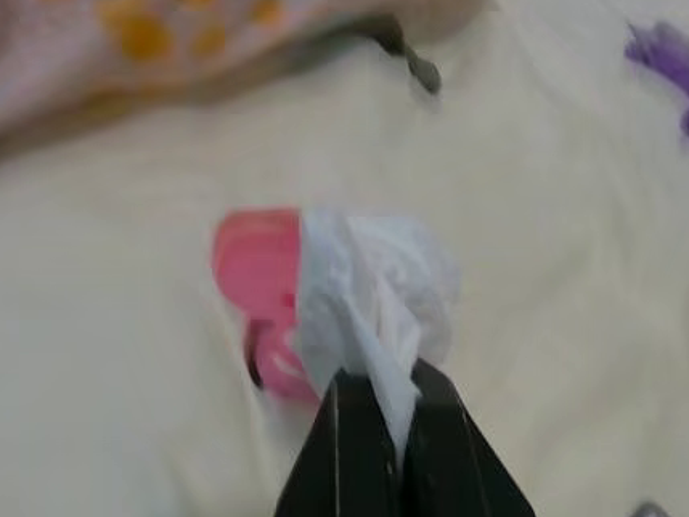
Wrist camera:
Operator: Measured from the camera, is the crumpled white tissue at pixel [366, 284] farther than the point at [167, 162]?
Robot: nope
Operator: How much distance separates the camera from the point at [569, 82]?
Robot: 32.4 cm
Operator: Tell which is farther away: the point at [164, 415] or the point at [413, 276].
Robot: the point at [164, 415]
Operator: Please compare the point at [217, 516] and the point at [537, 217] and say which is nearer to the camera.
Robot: the point at [217, 516]
